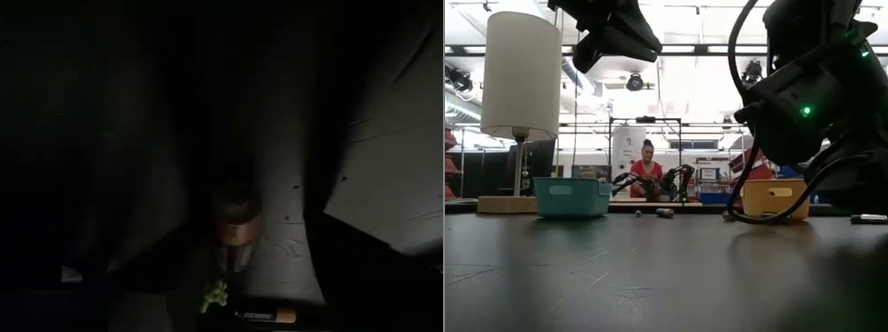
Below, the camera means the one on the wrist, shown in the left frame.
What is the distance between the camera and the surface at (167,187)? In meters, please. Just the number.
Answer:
0.082
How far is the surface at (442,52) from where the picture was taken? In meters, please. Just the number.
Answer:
0.045
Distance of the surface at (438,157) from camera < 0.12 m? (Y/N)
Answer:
Y
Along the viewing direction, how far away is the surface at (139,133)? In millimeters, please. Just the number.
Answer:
64
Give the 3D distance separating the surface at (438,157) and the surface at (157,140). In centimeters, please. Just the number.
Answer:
6.3
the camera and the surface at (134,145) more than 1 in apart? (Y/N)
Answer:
Y
